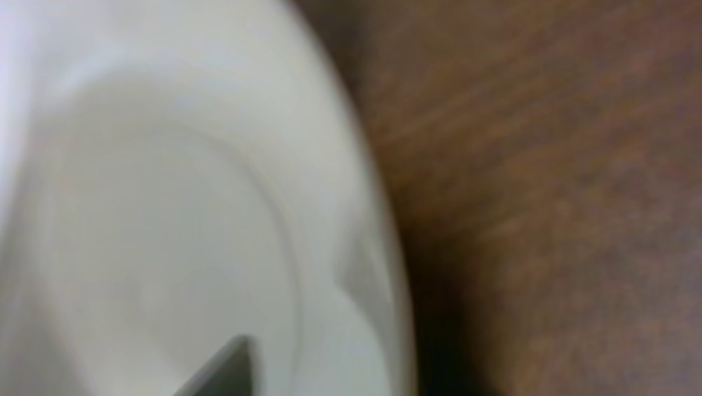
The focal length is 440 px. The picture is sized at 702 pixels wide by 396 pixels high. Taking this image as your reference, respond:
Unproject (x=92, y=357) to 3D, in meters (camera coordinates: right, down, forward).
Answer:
(-0.091, 0.056, 0.147)

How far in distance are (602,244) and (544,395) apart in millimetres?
34

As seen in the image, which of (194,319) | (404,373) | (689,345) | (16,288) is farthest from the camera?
(16,288)

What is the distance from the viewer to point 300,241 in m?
0.12

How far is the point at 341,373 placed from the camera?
11.2 centimetres

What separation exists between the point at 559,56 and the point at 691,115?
0.03 meters

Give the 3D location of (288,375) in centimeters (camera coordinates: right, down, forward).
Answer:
(-1.8, 4.9, 12.0)

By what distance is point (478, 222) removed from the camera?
0.335 feet

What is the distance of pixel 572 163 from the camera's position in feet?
0.31

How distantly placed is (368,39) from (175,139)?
0.07m

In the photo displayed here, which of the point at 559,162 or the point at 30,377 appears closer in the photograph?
the point at 559,162

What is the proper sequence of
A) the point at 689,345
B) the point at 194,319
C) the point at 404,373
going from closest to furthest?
the point at 689,345 < the point at 404,373 < the point at 194,319

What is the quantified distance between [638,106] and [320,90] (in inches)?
2.88

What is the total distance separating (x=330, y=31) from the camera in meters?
0.12

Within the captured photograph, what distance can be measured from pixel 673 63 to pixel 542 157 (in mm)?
30

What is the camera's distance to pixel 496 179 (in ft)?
0.33

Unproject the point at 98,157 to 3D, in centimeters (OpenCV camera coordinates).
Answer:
(-9.1, -1.5, 15.0)

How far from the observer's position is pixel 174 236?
0.14 m

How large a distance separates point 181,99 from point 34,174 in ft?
0.24

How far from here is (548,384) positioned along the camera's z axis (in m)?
0.09

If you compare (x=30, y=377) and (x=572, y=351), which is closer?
(x=572, y=351)

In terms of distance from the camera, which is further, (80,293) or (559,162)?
(80,293)

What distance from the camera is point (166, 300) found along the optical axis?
0.453 ft
